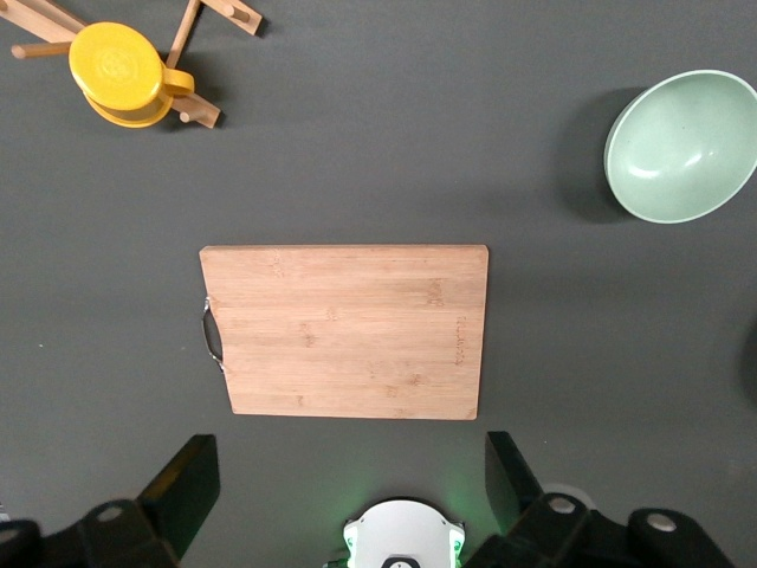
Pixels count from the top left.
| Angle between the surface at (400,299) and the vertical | 90° |
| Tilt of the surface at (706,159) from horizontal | 36° |
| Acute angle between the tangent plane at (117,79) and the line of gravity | 64° |
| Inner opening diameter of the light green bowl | 12.8 centimeters |
